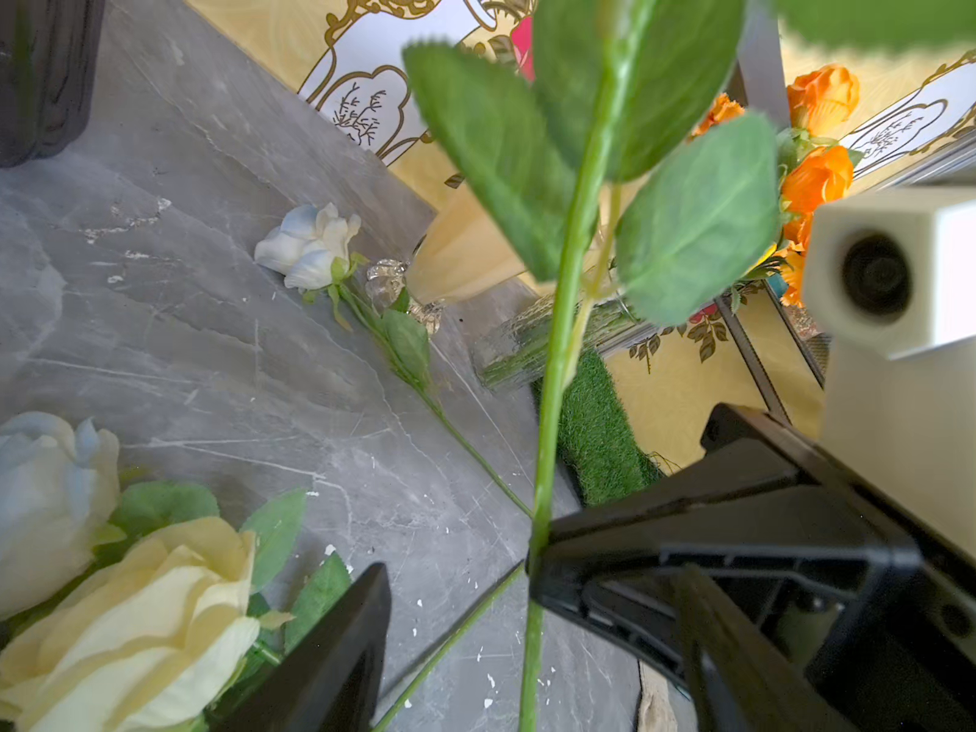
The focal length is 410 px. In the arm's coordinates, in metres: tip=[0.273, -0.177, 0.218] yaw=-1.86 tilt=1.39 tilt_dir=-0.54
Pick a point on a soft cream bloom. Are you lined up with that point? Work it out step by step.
Soft cream bloom: pixel (131, 657)
Going straight down, the gripper lands at: (249, 665)
Error right in the picture: about -0.039 m
Error up in the picture: about -0.004 m
Picture right, in the arm's axes = (cos(yaw), sin(yaw)) = (cos(-1.86), sin(-1.86)) = (-0.285, -0.958)
Picture up, in the arm's axes = (-sin(yaw), cos(yaw)) = (0.958, -0.285)
Move = error right * picture right + error up * picture up = -0.039 * (-0.285, -0.958) + (-0.004) * (0.958, -0.285) = (0.007, 0.039) m
Goal = tip + move = (0.273, -0.177) + (0.007, 0.039) = (0.280, -0.138) m
Length of the move = sqrt(0.007^2 + 0.039^2) = 0.040 m
Lined up (within 0.02 m)? 0.040 >= 0.02, so no
